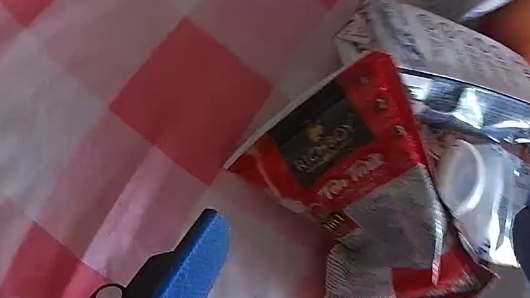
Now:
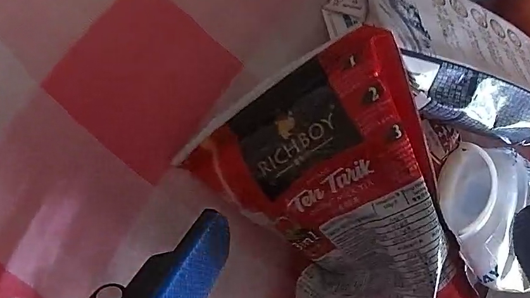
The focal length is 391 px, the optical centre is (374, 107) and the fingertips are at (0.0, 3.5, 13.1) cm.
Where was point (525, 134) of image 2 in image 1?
[510, 132]
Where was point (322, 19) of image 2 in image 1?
[335, 46]
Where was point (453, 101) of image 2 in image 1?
[444, 107]
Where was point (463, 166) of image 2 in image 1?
[457, 160]
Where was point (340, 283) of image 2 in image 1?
[363, 255]
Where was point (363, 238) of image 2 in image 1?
[379, 216]
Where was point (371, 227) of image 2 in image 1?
[385, 206]
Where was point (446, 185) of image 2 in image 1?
[444, 175]
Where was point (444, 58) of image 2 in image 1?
[435, 73]
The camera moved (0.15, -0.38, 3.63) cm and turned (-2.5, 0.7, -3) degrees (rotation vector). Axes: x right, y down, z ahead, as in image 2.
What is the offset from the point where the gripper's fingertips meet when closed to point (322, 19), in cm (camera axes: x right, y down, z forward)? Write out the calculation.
Match in image 1: (335, 46)
Lens distortion: small
Without the rotation = (335, 46) rotated by (2.5, -0.7, 3) degrees = (334, 26)
Shift in x = 334 - 322 = 12 px
Pixels from centre = 334 - 374 = -40 px
Depth = (focal length * move right - pixels from centre * move ahead) / shift = (391 * 0.15 - (-40) * 3.63) / 12 = (58.65 - (-145.2)) / 12 = 203.85 / 12 = 17.0 cm
Right of the camera = (x - centre x) * depth / focal length = (322 - 374) * 17.0 / 391 = -2.3 cm
Down from the camera = (y - centre y) * depth / focal length = (19 - 107) * 17.0 / 391 = -3.8 cm
Offset = (right, down, depth) - fingertips = (-2.3, -3.8, 17.0) - (0.0, 3.5, 13.1) = (-2.3, -7.3, 3.9) cm
Between the fingers? no
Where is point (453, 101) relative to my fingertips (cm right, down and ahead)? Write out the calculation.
Match in image 1: (444, 107)
Lens distortion: small
Without the rotation = (444, 107) rotated by (2.5, -0.7, 3) degrees = (439, 93)
Shift in x = 439 - 453 = -14 px
Pixels from centre = 439 - 374 = 65 px
Depth = (focal length * move right - pixels from centre * move ahead) / shift = (391 * 0.15 - 65 * 3.63) / (-14) = (58.65 - 235.95) / (-14) = -177.3 / (-14) = 12.7 cm
Right of the camera = (x - centre x) * depth / focal length = (453 - 374) * 12.7 / 391 = 2.6 cm
Down from the camera = (y - centre y) * depth / focal length = (101 - 107) * 12.7 / 391 = -0.2 cm
Offset = (right, down, depth) - fingertips = (2.6, -0.2, 12.7) - (0.0, 3.5, 13.1) = (2.6, -3.7, -0.4) cm
Between the fingers? no
